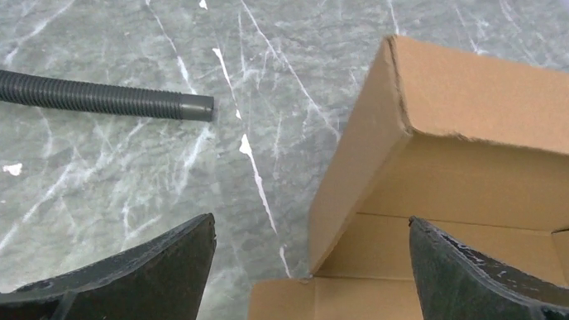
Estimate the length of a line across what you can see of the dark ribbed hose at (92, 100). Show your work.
Physical span ≈ 2.3 cm
Edge pixels: (91, 111), (95, 84)
Span in pixels = √((95 - 91)² + (111 - 84)²) = 27 px
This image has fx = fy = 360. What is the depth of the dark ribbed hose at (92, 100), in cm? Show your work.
Distance from the camera = focal length × physical span / span in pixels = 360 × 2.3 / 27 = 30.7 cm
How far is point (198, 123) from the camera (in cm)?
33.0
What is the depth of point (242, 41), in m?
0.391
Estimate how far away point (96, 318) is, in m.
0.072
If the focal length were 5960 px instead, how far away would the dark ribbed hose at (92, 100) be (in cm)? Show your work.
Distance from the camera = focal length × physical span / span in pixels = 5960 × 2.3 / 27 = 507.7 cm
